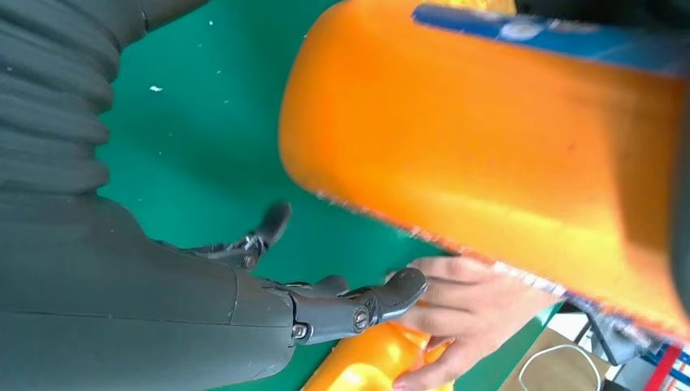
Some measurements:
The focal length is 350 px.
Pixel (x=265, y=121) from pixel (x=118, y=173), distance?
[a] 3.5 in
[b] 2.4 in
a
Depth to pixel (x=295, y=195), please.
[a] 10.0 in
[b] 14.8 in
a
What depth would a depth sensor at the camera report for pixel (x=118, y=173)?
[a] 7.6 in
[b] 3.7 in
a
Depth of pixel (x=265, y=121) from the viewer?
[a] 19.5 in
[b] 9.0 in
b
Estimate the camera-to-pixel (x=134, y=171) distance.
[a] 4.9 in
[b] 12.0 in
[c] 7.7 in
c
